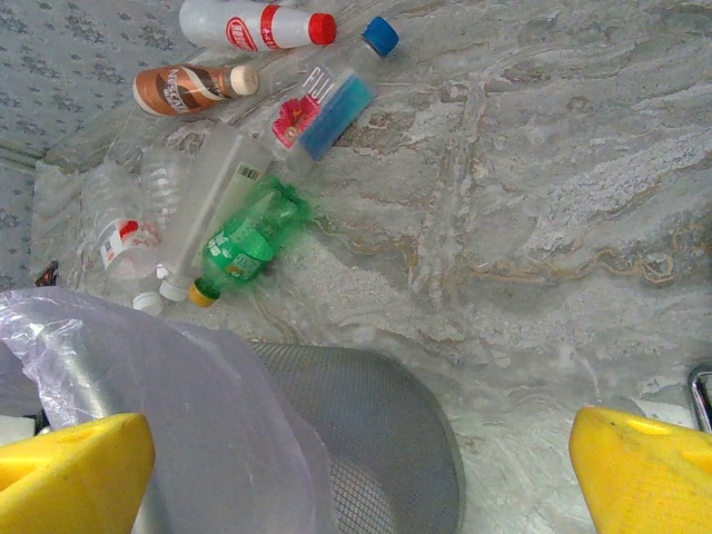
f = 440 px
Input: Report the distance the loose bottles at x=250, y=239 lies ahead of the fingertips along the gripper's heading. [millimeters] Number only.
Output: 327
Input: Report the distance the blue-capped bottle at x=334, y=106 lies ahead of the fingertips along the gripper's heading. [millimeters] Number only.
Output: 372
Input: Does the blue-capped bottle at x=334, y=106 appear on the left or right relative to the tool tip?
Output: left
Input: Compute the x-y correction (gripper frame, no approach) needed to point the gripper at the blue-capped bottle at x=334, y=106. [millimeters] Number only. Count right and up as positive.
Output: (-22, 35)
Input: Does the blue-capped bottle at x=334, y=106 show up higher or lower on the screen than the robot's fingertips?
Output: higher
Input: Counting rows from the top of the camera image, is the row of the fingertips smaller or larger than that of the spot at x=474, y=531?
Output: smaller
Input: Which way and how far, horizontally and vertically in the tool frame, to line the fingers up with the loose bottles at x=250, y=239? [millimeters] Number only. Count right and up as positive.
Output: (-104, -85)
